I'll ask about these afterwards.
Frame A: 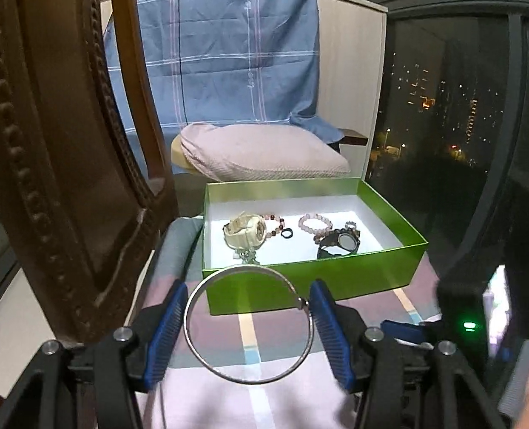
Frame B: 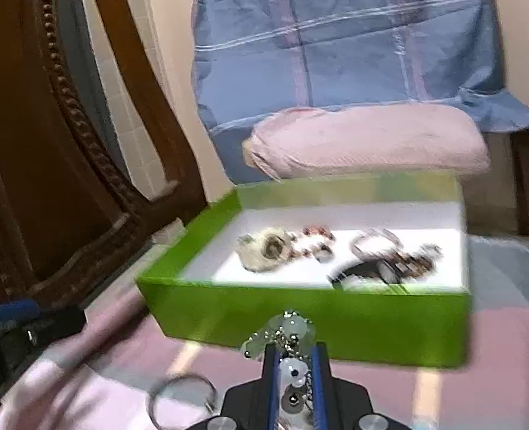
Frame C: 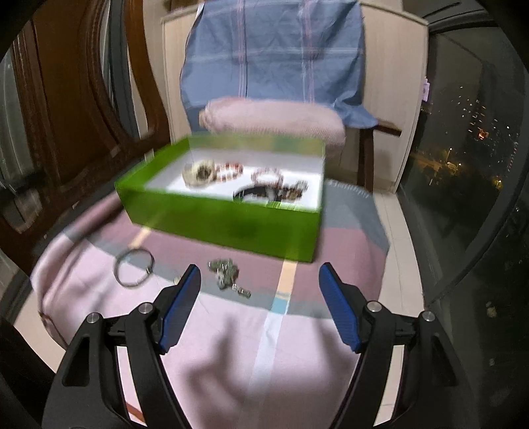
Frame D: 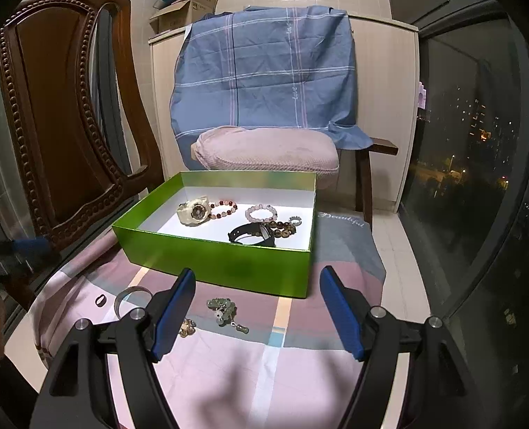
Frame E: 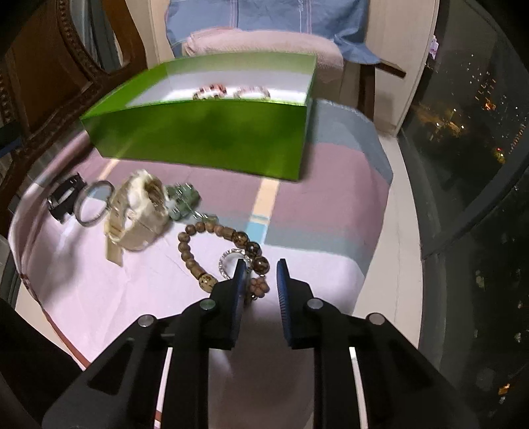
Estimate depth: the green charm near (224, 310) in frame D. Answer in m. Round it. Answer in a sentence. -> The green charm near (224, 310) in frame D has a depth from the camera of 0.21 meters.
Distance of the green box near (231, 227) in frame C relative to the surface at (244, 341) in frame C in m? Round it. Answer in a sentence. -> The distance separating the surface at (244, 341) in frame C and the green box near (231, 227) in frame C is roughly 0.12 meters.
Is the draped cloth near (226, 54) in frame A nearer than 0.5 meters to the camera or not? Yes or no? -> no
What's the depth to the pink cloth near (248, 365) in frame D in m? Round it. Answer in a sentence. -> The z-distance from the camera to the pink cloth near (248, 365) in frame D is 0.17 meters.
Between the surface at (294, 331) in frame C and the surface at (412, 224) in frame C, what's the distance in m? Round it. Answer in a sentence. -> distance from the surface at (294, 331) in frame C to the surface at (412, 224) in frame C is roughly 1.00 meters
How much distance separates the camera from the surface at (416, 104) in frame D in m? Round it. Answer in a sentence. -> The surface at (416, 104) in frame D appears at a camera distance of 0.78 meters.
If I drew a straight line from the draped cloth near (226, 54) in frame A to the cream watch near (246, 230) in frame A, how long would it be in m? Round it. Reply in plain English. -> Straight-line distance, the draped cloth near (226, 54) in frame A to the cream watch near (246, 230) in frame A: 0.88 meters.
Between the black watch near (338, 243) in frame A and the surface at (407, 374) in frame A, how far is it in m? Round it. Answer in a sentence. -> The vector from the surface at (407, 374) in frame A to the black watch near (338, 243) in frame A has a length of 0.33 meters.
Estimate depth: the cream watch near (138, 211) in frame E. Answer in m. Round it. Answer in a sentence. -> The camera's distance to the cream watch near (138, 211) in frame E comes out to 0.12 meters.
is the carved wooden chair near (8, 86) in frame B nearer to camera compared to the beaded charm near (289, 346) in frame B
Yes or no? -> no
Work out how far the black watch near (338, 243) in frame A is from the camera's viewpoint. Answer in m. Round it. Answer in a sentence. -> The depth of the black watch near (338, 243) in frame A is 0.39 meters.
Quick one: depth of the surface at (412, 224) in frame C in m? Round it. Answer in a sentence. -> The z-distance from the camera to the surface at (412, 224) in frame C is 0.83 meters.
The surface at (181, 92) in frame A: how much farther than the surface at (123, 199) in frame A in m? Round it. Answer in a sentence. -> The surface at (181, 92) in frame A sits deeper in the scene than the surface at (123, 199) in frame A, by 0.69 meters.
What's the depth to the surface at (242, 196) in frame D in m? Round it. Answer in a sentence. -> The distance from the camera to the surface at (242, 196) in frame D is 0.41 meters.
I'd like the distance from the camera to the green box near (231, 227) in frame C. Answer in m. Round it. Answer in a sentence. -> The camera is separated from the green box near (231, 227) in frame C by 0.21 meters.
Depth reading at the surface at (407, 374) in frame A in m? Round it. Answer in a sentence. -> The distance between the lens and the surface at (407, 374) in frame A is 0.06 meters.
